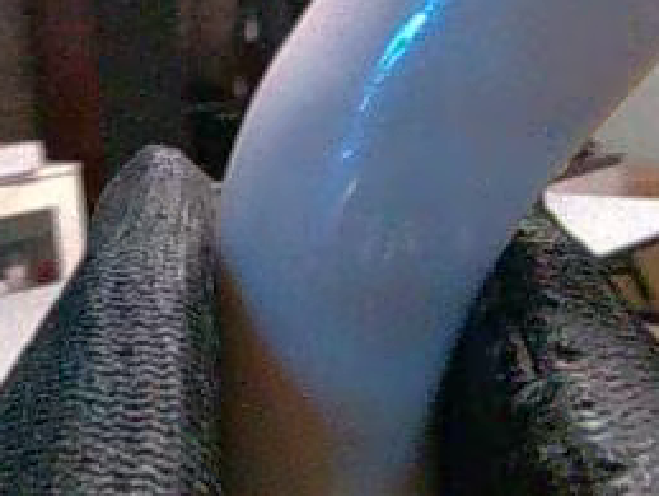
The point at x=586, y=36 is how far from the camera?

Looks like 7.0 cm.

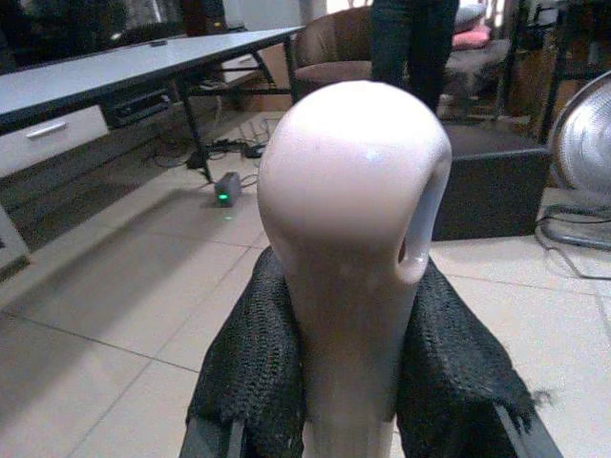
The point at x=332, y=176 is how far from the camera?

Looks like 5.8 cm.

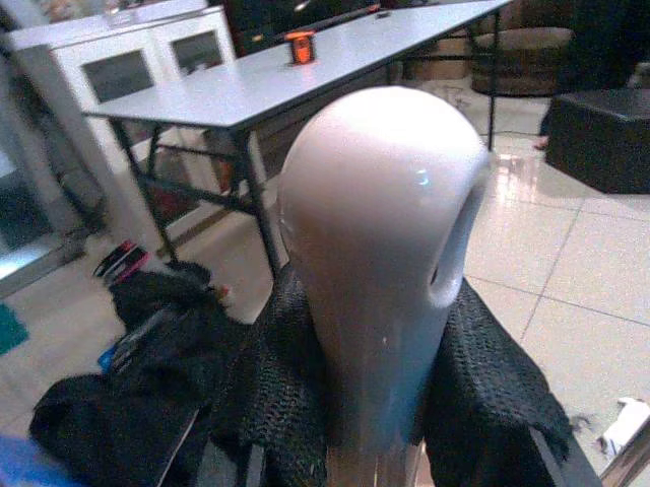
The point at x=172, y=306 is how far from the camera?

Looks like 97.2 cm.

